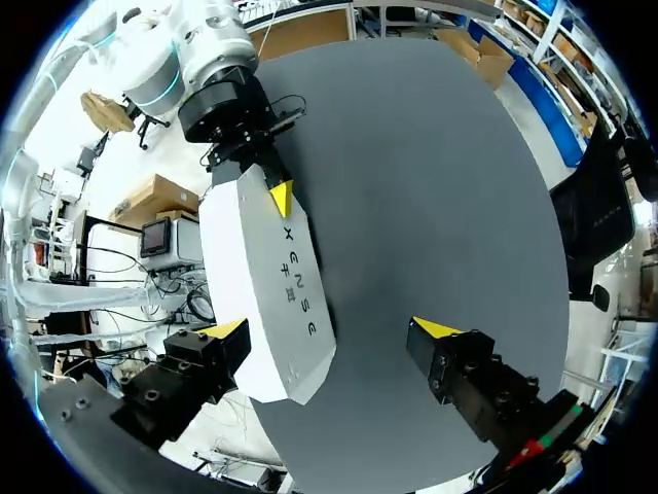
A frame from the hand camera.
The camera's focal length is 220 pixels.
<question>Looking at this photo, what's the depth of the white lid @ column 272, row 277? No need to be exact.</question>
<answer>18 centimeters</answer>
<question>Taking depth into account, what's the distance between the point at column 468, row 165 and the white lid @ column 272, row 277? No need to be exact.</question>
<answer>37 centimeters</answer>
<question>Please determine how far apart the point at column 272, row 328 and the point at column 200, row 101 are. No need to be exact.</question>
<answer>20 centimeters</answer>
